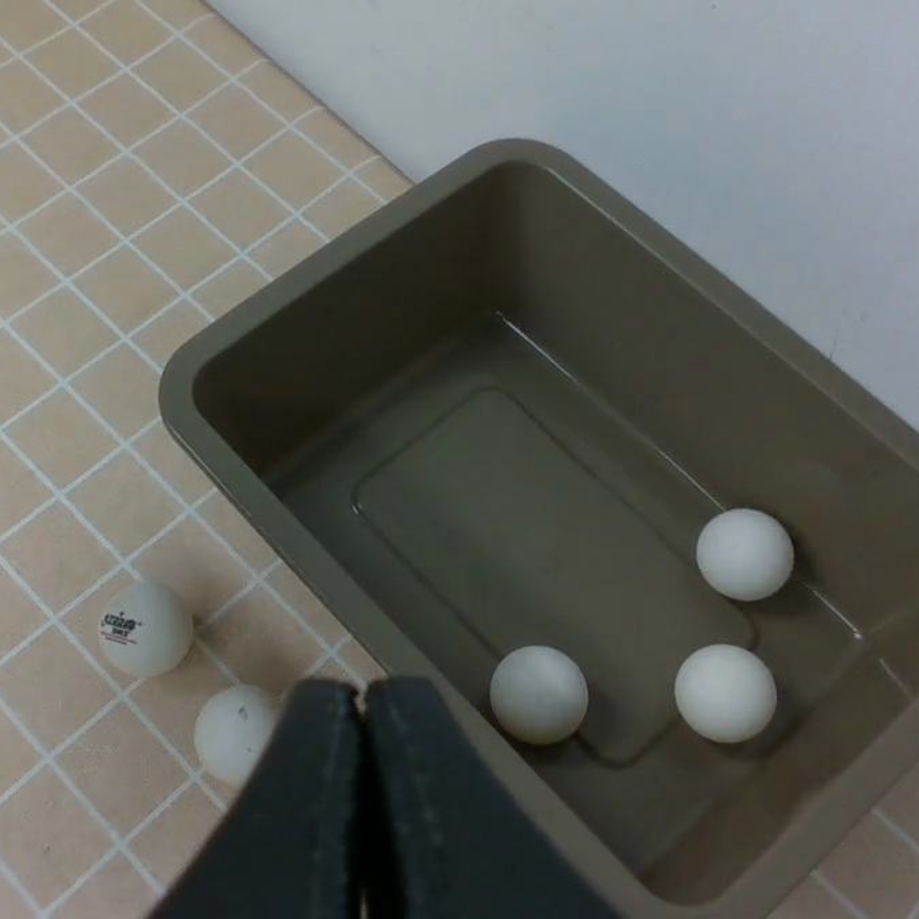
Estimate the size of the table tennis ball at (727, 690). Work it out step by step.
Physical span ~ 3.9 cm
Opposite edges: (691, 727), (759, 659)
Span in the image = sqrt((759 - 691)**2 + (727 - 659)**2) = 96 px
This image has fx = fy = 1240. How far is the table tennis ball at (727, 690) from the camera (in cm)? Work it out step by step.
Distance from the camera = focal length * physical span / span in the image = 1240 * 3.9 / 96 = 50.4 cm
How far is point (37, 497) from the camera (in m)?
0.581
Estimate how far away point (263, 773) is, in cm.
9.6
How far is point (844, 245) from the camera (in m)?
0.477
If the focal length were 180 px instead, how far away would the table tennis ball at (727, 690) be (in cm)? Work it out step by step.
Distance from the camera = focal length * physical span / span in the image = 180 * 3.9 / 96 = 7.3 cm
